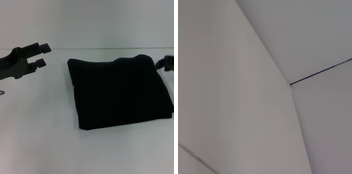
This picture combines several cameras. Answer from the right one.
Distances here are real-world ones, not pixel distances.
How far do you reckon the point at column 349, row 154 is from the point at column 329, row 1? 42.0 cm
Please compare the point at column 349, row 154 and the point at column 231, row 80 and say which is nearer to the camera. the point at column 231, row 80
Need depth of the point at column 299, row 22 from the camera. 109.8 cm
